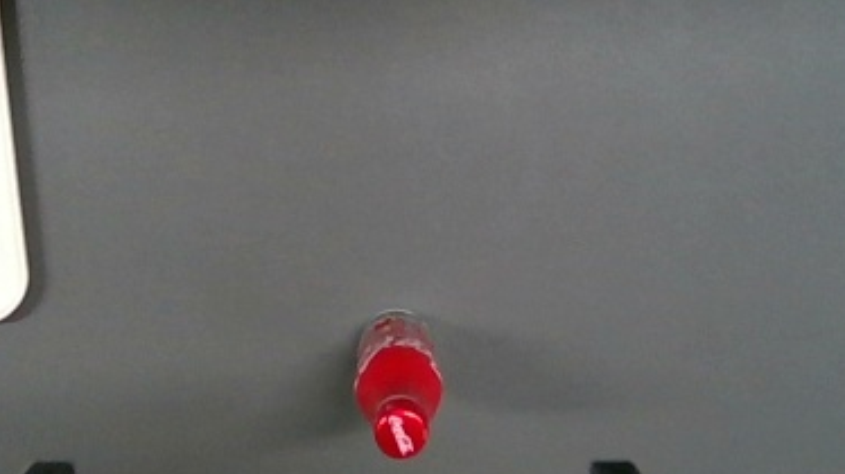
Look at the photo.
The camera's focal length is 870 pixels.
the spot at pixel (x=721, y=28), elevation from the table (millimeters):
0
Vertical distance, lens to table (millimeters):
614
